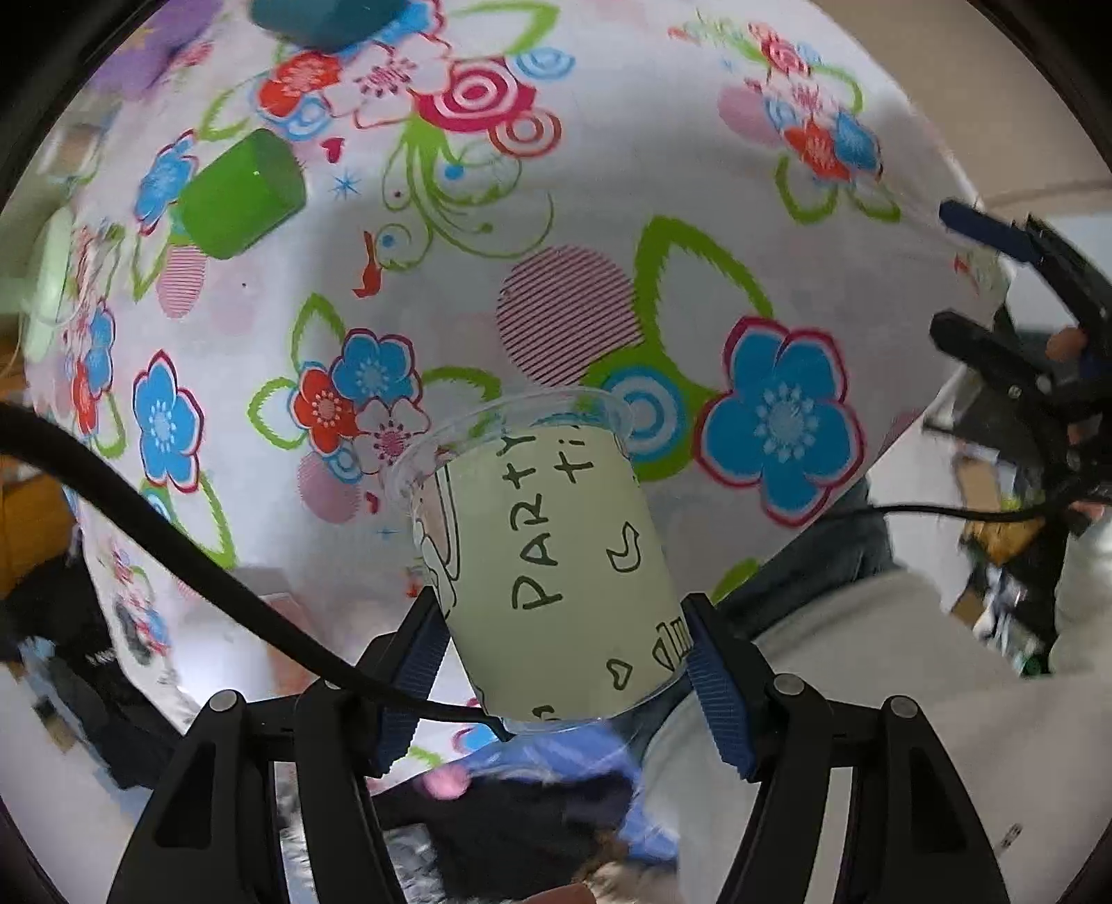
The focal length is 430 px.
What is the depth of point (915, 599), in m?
0.264
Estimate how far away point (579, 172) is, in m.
0.144
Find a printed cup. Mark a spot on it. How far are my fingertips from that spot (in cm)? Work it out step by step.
Where the fingertips would meet: at (559, 596), depth ≈ 13.1 cm
Printed cup: at (534, 535), depth ≈ 8.7 cm
Ahead = object depth − fingertip depth = 8.7 − 13.1 = -4.4 cm
Right of the fingertips ≈ -0.5 cm
Down from the fingertips ≈ -2.5 cm
Straight-line distance = √(ahead² + right² + down²) = √((-4.4)² + (-0.5)² + (-2.5)²) = 5.1 cm
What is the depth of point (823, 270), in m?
0.150
